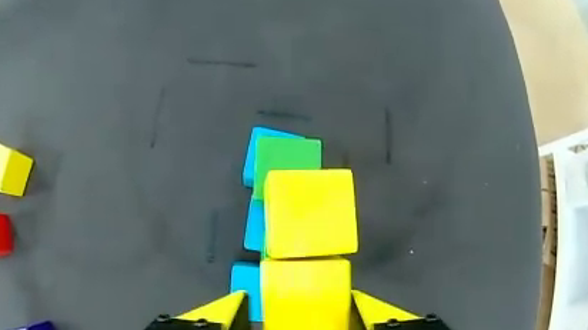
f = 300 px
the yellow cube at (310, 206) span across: 3.0 centimetres.
